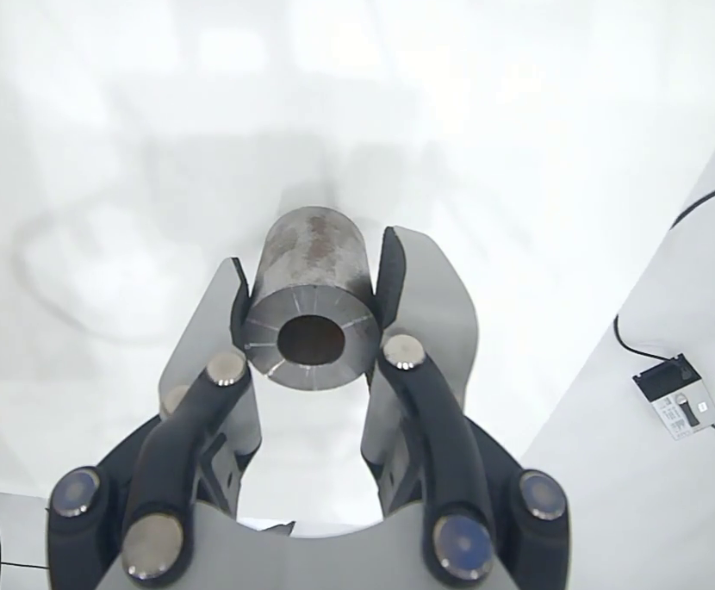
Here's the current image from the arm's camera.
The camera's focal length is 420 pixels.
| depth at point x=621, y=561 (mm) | 1812 |
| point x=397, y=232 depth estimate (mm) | 118 |
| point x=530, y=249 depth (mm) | 165 |
